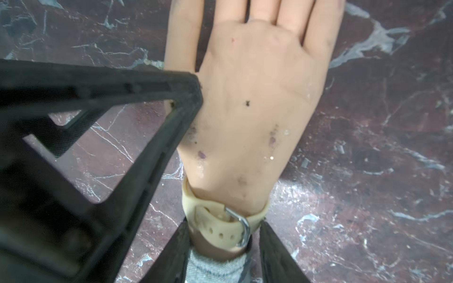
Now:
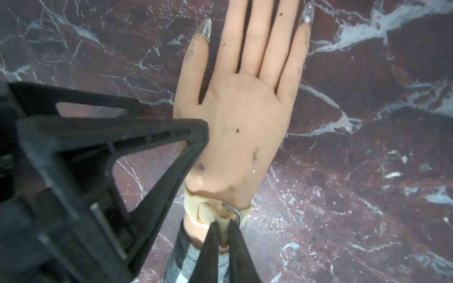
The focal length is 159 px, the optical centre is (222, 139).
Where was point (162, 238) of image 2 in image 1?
[164, 215]
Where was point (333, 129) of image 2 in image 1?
[361, 53]
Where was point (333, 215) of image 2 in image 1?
[366, 176]
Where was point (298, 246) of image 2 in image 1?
[318, 218]
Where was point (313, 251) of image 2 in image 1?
[338, 223]
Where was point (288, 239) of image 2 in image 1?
[304, 211]
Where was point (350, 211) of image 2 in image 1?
[390, 169]
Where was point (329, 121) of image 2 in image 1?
[354, 41]
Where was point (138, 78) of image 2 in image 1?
[108, 41]
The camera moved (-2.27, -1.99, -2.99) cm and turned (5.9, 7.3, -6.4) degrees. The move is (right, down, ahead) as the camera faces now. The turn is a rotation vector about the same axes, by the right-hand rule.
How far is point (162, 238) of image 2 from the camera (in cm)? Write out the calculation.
Match in image 1: (164, 215)
Lens distortion: small, but non-square pixels can throw off triangulation
Estimated depth ≈ 18.3 cm
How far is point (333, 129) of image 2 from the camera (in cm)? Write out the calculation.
Match in image 1: (361, 53)
Lens distortion: small, but non-square pixels can throw off triangulation
Estimated depth ≈ 13.6 cm
